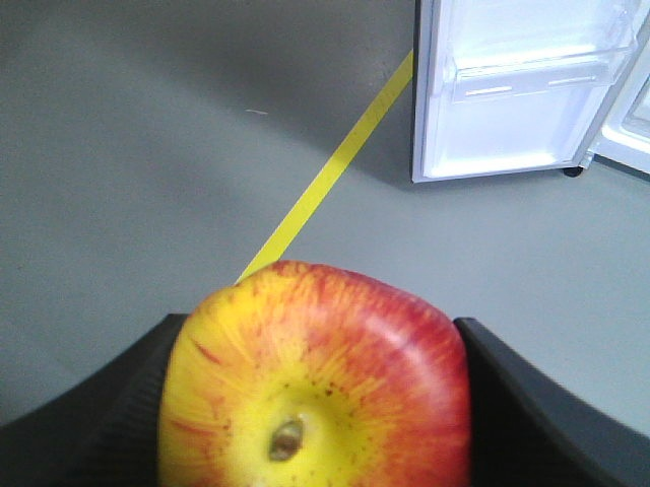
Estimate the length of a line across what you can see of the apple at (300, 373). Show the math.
Actual size: about 6.0 cm
Edges: (168, 373), (467, 373)
Apparent size = 467 - 168 = 299 px
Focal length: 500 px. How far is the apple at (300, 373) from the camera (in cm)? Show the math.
Distance from the camera = focal length * actual size / apparent size = 500 * 6.0 / 299 = 10.0 cm
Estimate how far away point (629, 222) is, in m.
1.159
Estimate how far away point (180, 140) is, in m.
1.457
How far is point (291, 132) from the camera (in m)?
1.417
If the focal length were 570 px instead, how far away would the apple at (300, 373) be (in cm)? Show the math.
Distance from the camera = focal length * actual size / apparent size = 570 * 6.0 / 299 = 11.4 cm
